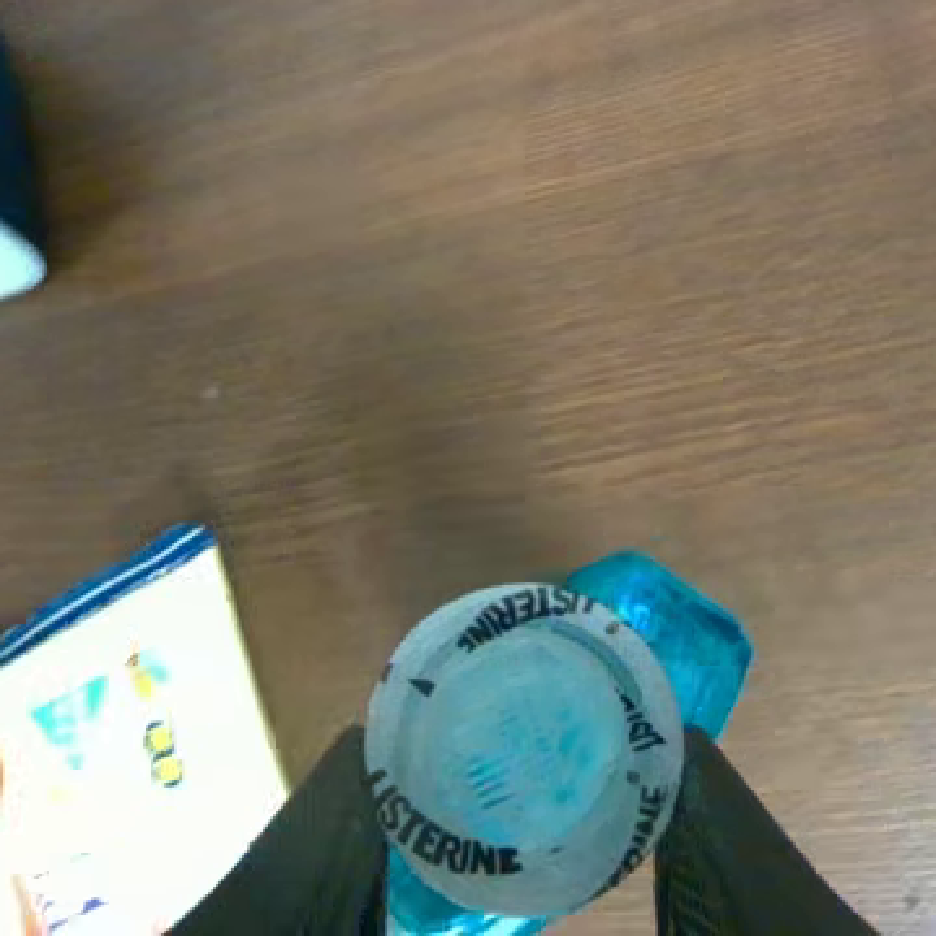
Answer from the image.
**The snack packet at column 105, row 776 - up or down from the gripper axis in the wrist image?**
down

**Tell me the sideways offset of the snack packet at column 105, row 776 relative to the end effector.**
left 12.1 cm

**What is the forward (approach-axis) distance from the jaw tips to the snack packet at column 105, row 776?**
11.3 cm

